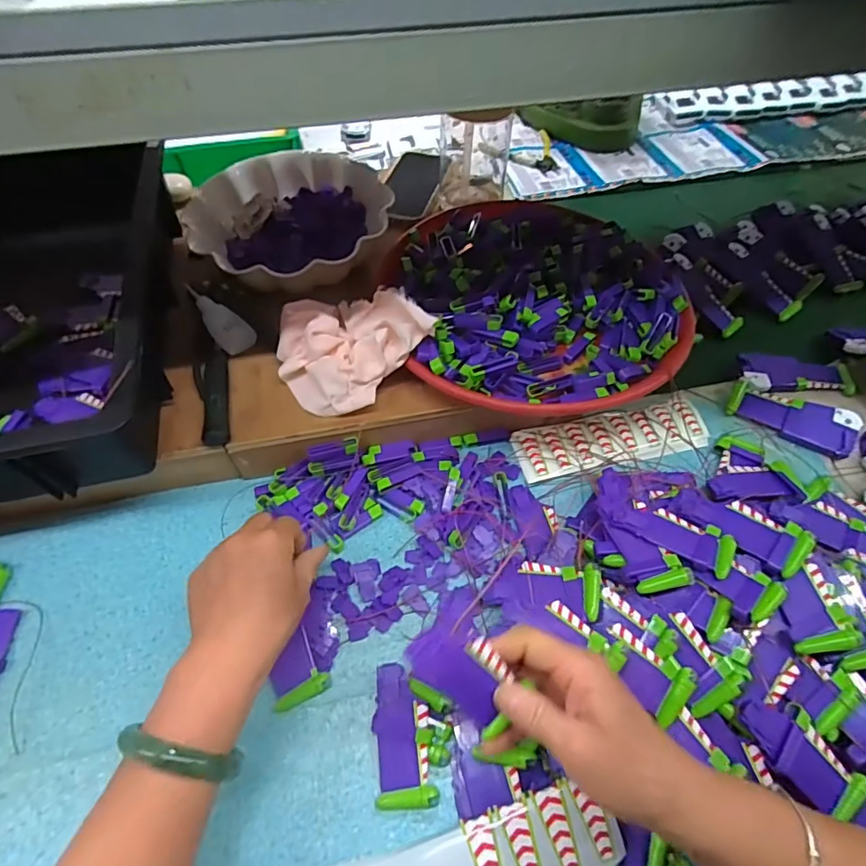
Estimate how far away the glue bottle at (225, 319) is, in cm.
50.3
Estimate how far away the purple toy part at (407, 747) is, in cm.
36.3
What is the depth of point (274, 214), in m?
0.551
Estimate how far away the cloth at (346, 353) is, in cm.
46.5
